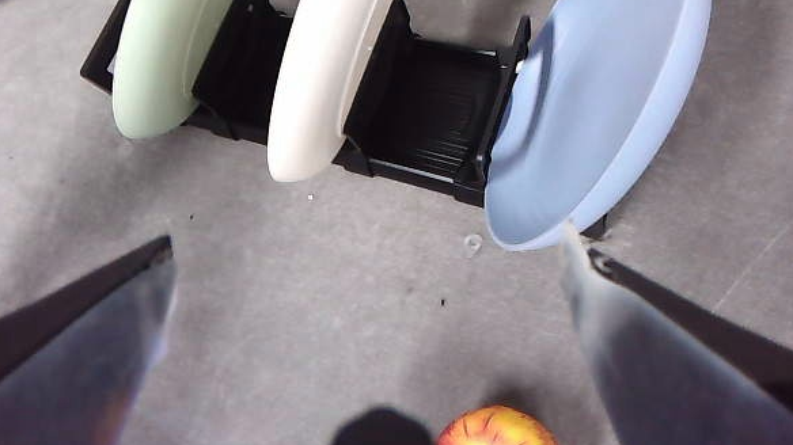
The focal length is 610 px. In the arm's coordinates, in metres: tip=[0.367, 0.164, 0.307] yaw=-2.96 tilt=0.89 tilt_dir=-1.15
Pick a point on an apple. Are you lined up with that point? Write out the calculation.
Apple: pixel (493, 434)
Going straight down, the gripper lands at: (499, 387)
Gap right in the picture ≈ 0.001 m
Gap up in the picture ≈ -0.028 m
Picture right, in the arm's axes = (cos(yaw), sin(yaw)) = (cos(-2.96), sin(-2.96)) = (-0.984, -0.181)
Picture up, in the arm's axes = (-sin(yaw), cos(yaw)) = (0.181, -0.984)
Move = gap right × picture right + gap up × picture up = 0.001 × (-0.984, -0.181) + (-0.028) × (0.181, -0.984) = (-0.006, 0.027) m
Target = tip + move = (0.367, 0.164) + (-0.006, 0.027) = (0.361, 0.191) m
Distance to move = √((-0.006)² + 0.027²) = 0.028 m
Lined up (within 0.02 m)? 0.028 ≥ 0.02, so no
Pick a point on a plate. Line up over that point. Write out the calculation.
Plate: pixel (604, 79)
Going straight down, the gripper lands at: (499, 387)
Gap right in the picture ≈ 0.082 m
Gap up in the picture ≈ 0.153 m
Picture right, in the arm's axes = (cos(yaw), sin(yaw)) = (cos(-2.96), sin(-2.96)) = (-0.984, -0.181)
Picture up, in the arm's axes = (-sin(yaw), cos(yaw)) = (0.181, -0.984)
Move = gap right × picture right + gap up × picture up = 0.082 × (-0.984, -0.181) + 0.153 × (0.181, -0.984) = (-0.053, -0.165) m
Target = tip + move = (0.367, 0.164) + (-0.053, -0.165) = (0.314, -0.001) m
Distance to move = √((-0.053)² + (-0.165)²) = 0.173 m
Already lined up (within 0.02 m)? 0.173 ≥ 0.02, so no
